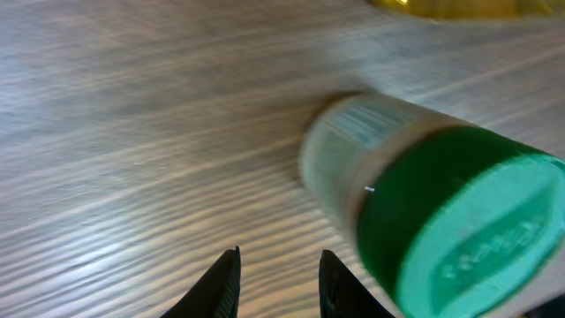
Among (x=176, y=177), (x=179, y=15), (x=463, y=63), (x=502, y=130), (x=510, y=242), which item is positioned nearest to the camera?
(x=510, y=242)

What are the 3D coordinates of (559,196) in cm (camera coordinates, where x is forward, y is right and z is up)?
(8.7, 8.6, -1.2)

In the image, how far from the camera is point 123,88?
11.6 cm

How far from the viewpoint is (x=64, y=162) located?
4.75 inches

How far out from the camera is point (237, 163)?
0.14 metres

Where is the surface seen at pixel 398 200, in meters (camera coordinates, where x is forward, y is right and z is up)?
(0.088, 0.037, -0.013)

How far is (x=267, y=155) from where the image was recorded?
146 mm

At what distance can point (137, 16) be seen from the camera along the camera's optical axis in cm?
10.8

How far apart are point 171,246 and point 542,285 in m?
0.36

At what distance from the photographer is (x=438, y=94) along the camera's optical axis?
0.527 ft

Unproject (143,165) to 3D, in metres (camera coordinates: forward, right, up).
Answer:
(0.131, -0.062, -0.003)

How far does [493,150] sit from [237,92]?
9.8cm

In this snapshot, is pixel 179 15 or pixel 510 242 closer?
pixel 510 242

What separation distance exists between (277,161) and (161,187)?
58 millimetres

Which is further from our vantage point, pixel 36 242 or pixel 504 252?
pixel 36 242

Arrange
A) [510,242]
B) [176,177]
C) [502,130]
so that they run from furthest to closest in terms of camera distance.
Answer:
[502,130] > [176,177] > [510,242]

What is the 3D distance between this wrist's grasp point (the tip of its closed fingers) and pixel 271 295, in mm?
107

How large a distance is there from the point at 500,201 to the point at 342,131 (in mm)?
62

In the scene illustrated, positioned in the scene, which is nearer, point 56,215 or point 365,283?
point 56,215

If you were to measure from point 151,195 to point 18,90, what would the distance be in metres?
0.06

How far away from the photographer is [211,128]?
0.435 feet

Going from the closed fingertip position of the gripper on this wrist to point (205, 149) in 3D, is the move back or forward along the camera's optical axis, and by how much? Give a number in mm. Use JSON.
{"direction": "forward", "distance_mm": 41}

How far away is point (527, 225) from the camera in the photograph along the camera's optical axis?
3.47 inches

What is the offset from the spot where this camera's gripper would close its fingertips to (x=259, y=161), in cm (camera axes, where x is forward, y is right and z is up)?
(5.1, -1.0, 3.3)

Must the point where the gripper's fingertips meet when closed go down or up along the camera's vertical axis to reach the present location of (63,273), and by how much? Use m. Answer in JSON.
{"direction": "down", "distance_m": 0.022}

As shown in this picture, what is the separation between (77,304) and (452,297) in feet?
0.57

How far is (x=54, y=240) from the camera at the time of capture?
133 mm
